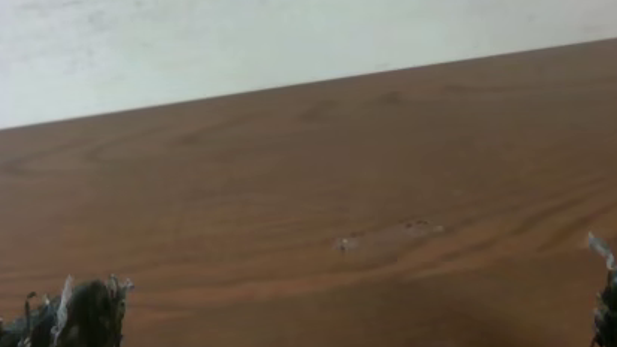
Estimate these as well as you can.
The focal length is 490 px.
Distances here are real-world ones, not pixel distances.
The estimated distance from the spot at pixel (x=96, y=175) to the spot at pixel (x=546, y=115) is 45.8 cm.
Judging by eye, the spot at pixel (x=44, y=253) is 41.4 cm from the camera.
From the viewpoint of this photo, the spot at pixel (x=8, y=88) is 61.2 cm away.
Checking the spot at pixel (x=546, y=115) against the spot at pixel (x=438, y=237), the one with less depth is the spot at pixel (x=438, y=237).
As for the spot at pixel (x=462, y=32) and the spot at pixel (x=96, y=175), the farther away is the spot at pixel (x=462, y=32).
